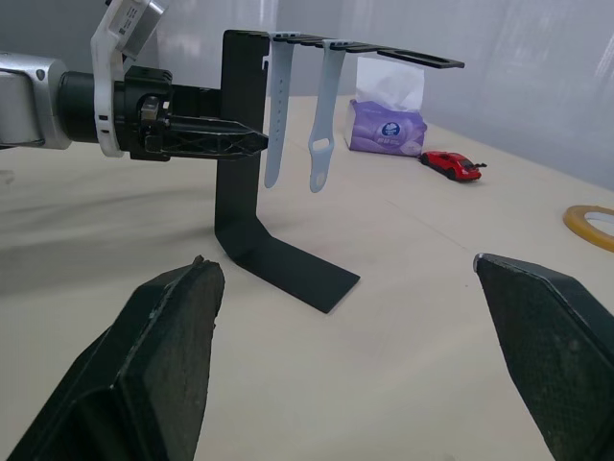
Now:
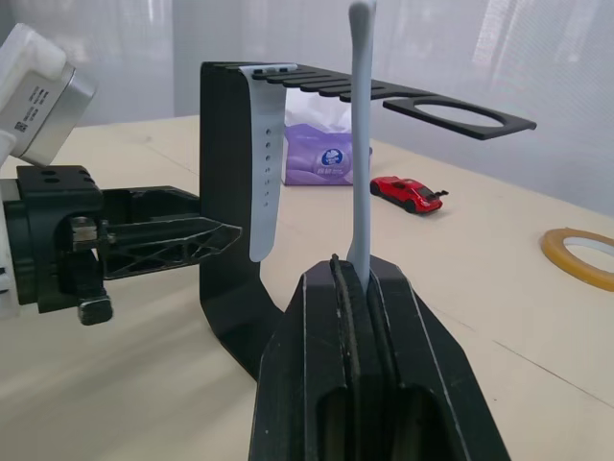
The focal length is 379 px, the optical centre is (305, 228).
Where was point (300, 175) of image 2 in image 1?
[363, 142]
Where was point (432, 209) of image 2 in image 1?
[470, 178]
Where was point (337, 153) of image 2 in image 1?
[395, 126]
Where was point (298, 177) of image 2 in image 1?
[361, 143]
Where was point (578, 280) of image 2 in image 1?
[586, 242]
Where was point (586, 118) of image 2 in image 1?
out of view
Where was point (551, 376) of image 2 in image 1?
hidden
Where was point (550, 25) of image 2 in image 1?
out of view
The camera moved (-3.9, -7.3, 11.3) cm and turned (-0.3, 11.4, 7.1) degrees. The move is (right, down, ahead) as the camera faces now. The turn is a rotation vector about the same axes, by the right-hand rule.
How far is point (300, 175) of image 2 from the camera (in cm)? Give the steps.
Same point in image 1: (363, 142)
Lens distortion: small
With the camera's turn undone = (363, 142) rotated by (0.3, -11.4, -7.1) degrees = (276, 139)
Disparity in y = 139 - 175 = -36 px
Pixels from centre = 139 - 228 = -89 px
Depth = (focal length · move down - pixels from centre · move ahead) / disparity = (379 · (-7.3) - (-89) · 11.3) / (-36) = (-2766.7 - (-1005.7)) / (-36) = -1761 / (-36) = 48.9 cm
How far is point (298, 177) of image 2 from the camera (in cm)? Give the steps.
Same point in image 1: (361, 143)
Lens distortion: small
With the camera's turn undone = (361, 143) rotated by (0.3, -11.4, -7.1) degrees = (274, 140)
Disparity in y = 140 - 177 = -37 px
Pixels from centre = 140 - 228 = -88 px
Depth = (focal length · move down - pixels from centre · move ahead) / disparity = (379 · (-7.3) - (-88) · 11.3) / (-37) = (-2766.7 - (-994.4)) / (-37) = -1772.3 / (-37) = 47.9 cm
